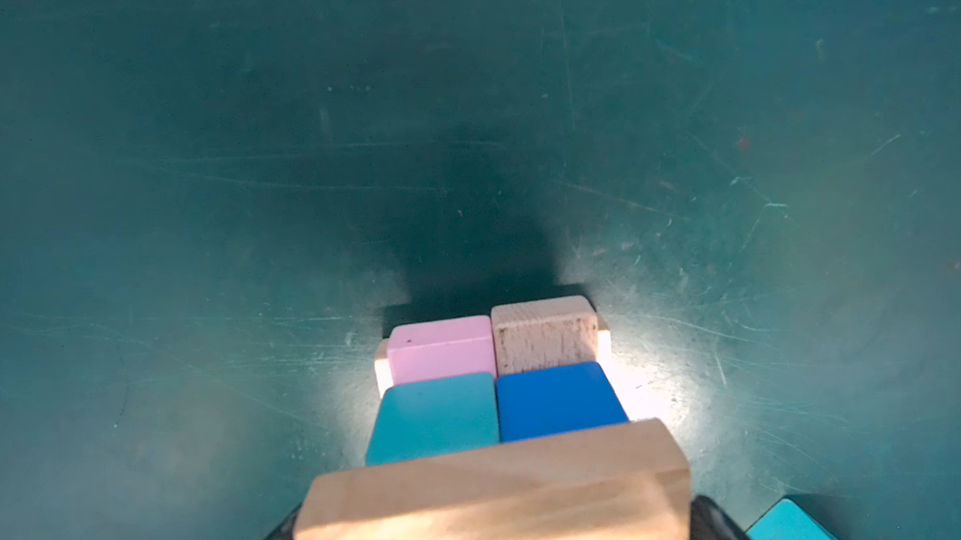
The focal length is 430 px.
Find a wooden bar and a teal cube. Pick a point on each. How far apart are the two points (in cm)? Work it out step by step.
Wooden bar: at (438, 533), depth ≈ 8.2 cm
Teal cube: at (438, 417), depth ≈ 10.8 cm
Offset in the image plane ≈ 1.2 cm
Depth offset = 10.8 - 8.2 = 2.6 cm
Total distance = √(offset in the image plane² + depth offset²) = √(1.2² + 2.6²) = 2.9 cm
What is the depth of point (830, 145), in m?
0.143
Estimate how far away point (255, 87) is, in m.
0.127
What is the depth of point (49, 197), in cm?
13.2
